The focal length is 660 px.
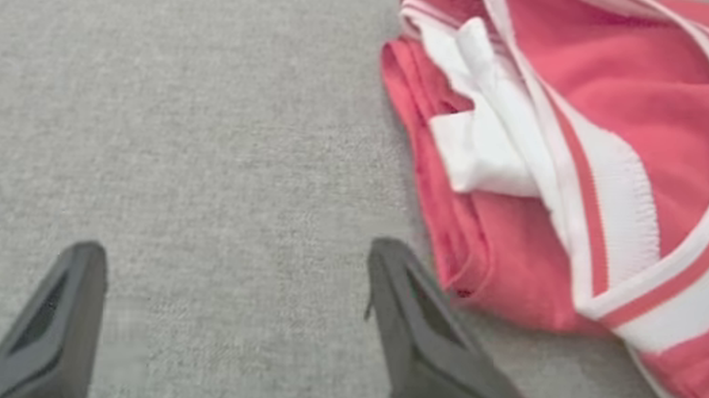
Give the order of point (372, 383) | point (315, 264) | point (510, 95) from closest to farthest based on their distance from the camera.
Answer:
point (372, 383) < point (315, 264) < point (510, 95)

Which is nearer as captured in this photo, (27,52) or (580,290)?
(580,290)

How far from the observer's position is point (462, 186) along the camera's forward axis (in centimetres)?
18.4

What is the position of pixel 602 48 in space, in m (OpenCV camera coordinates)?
(0.079, -0.049, 0.232)

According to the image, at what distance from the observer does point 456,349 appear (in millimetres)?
87

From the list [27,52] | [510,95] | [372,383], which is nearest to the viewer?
[372,383]

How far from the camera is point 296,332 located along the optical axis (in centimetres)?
15.9

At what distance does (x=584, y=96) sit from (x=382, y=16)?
104mm

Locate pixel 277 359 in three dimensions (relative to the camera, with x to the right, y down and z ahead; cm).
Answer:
(-1.8, 3.7, 15.3)

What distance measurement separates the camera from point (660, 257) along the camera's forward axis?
175 mm

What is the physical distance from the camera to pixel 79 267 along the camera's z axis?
90 millimetres

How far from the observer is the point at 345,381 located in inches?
6.02

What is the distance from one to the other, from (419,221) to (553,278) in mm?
38

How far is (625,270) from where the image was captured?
17.2cm

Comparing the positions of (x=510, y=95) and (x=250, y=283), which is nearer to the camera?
(x=250, y=283)

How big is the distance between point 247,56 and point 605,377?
6.30 inches

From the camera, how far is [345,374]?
0.505 ft

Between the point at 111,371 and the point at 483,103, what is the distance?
12.5 cm

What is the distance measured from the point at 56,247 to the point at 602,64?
177 mm

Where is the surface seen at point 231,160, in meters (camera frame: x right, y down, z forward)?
(-0.037, -0.012, 0.200)

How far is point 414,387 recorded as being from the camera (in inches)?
3.41

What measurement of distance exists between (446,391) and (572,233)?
0.103 m

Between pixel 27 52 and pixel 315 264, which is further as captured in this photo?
pixel 27 52
